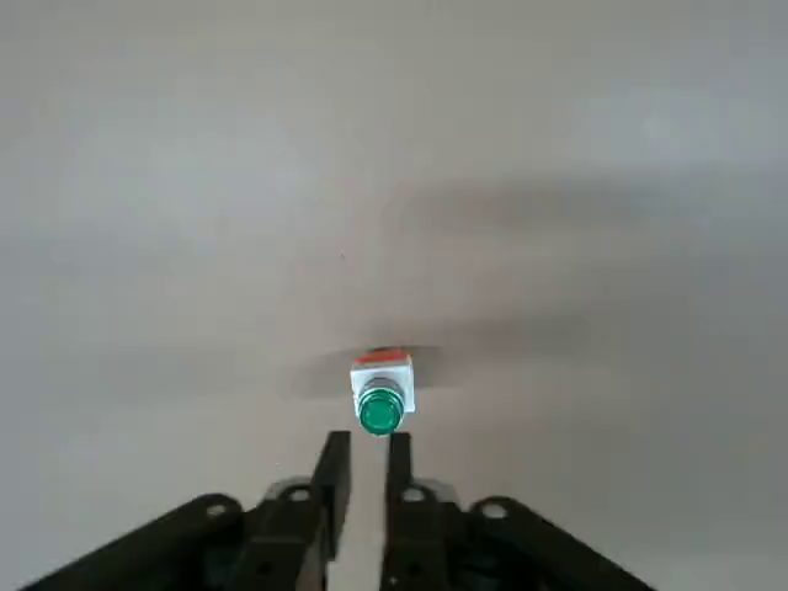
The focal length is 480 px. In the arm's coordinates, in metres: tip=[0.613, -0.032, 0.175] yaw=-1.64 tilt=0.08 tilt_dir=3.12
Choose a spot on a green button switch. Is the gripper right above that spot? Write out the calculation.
Green button switch: at (382, 392)
Spot straight below the gripper: (387, 324)
Error right in the picture ≈ -0.001 m
Error up in the picture ≈ -0.021 m
Picture right, in the arm's axes = (cos(yaw), sin(yaw)) = (cos(-1.64), sin(-1.64)) = (-0.069, -0.998)
Picture up, in the arm's axes = (-sin(yaw), cos(yaw)) = (0.998, -0.069)
Move = error right × picture right + error up × picture up = -0.001 × (-0.069, -0.998) + (-0.021) × (0.998, -0.069) = (-0.021, 0.002) m
Target = tip + move = (0.613, -0.032) + (-0.021, 0.002) = (0.592, -0.030) m
Length of the move = √((-0.021)² + 0.002²) = 0.021 m
Lined up (within 0.02 m)? 0.021 ≥ 0.02, so no
